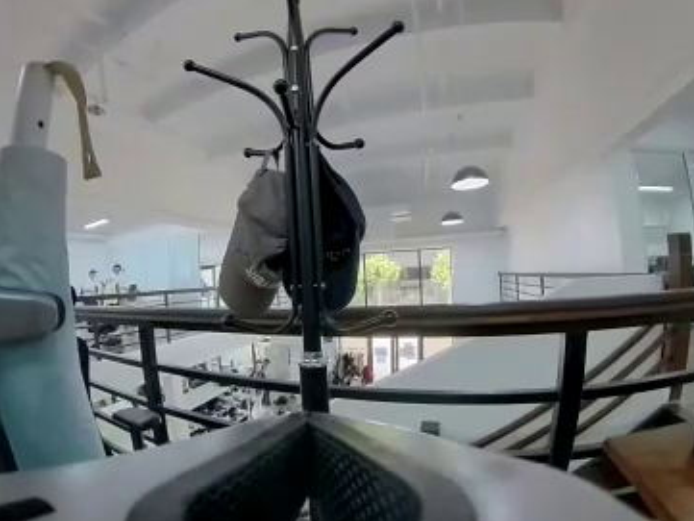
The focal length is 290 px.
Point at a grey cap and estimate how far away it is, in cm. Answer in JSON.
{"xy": [254, 256], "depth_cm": 45.9}
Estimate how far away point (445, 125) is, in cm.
408.6
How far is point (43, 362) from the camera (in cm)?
14.4
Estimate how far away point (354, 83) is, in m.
3.40
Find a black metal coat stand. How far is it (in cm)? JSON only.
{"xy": [297, 118], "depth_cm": 45.8}
